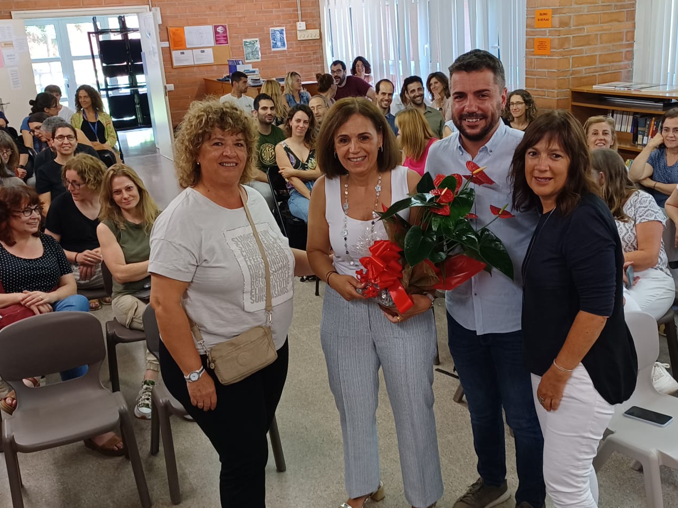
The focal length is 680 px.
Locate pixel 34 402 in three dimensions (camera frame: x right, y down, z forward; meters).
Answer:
(-1.30, 0.64, 3.01)

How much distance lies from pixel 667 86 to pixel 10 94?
8940 millimetres

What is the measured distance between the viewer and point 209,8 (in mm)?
11703

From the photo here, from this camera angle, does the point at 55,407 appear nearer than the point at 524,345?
No

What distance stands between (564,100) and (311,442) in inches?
169

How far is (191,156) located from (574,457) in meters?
1.43

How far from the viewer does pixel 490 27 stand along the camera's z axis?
7.73 metres

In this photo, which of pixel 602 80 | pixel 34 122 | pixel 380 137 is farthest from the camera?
pixel 34 122

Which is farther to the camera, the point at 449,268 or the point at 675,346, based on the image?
the point at 675,346

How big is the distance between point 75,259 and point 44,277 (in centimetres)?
84

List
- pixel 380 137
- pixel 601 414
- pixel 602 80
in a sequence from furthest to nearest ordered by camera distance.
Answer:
pixel 602 80
pixel 380 137
pixel 601 414

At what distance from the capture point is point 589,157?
1.84m

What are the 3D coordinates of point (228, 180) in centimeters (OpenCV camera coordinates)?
(-33, -22, 208)

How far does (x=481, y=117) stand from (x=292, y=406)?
6.93ft

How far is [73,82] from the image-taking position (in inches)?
539

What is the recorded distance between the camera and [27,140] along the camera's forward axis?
25.2 ft

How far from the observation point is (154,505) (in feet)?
9.61

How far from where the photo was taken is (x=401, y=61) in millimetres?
10089

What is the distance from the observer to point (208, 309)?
2082mm

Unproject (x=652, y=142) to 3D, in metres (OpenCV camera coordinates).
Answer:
(2.25, -0.80, 4.76)

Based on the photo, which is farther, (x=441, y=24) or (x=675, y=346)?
(x=441, y=24)

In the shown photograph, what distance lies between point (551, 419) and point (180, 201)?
4.15ft

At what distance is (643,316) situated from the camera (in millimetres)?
2483
